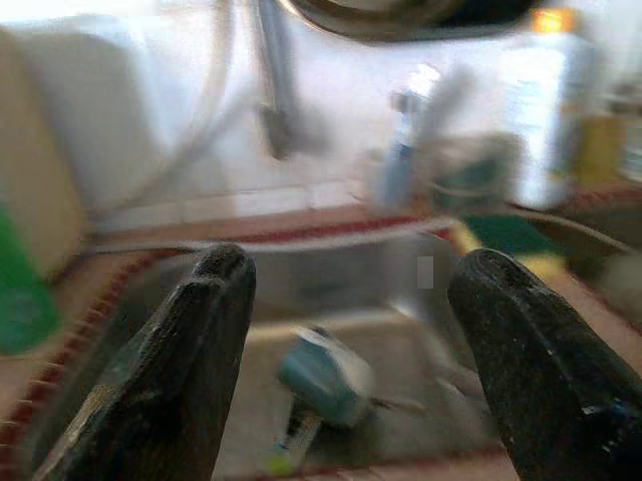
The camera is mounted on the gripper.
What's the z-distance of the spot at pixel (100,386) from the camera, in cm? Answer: 6.1 centimetres
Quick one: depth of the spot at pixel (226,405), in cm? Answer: 8.2 centimetres
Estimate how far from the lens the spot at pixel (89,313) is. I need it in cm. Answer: 41.9 centimetres
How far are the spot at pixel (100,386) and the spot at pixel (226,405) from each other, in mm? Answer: 28 millimetres
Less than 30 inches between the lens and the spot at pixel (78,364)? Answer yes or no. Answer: yes
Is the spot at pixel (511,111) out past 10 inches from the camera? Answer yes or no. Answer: yes
